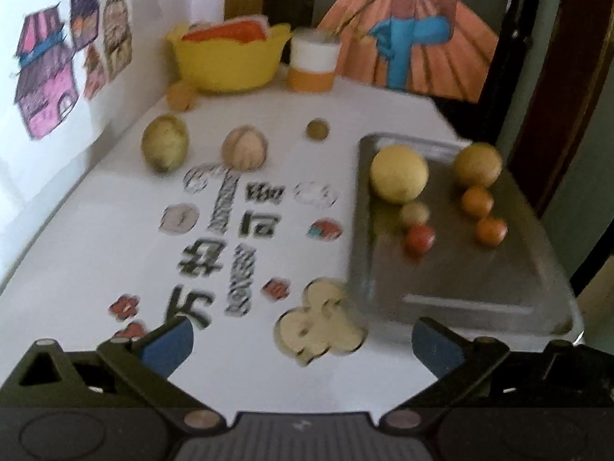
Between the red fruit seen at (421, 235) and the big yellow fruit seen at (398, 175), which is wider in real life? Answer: big yellow fruit
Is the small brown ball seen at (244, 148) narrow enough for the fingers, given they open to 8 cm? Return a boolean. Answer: true
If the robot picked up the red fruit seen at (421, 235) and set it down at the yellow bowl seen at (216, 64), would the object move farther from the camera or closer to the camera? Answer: farther
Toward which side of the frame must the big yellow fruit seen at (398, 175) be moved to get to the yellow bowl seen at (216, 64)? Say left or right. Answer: left
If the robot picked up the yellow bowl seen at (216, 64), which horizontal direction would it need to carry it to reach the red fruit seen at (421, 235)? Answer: right
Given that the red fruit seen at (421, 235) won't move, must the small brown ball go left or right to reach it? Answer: right
